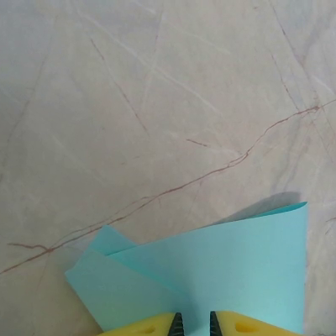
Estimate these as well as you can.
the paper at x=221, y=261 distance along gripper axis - 1.3 cm
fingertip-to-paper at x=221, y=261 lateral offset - 0.8 cm right
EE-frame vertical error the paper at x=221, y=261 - 1.3 cm up
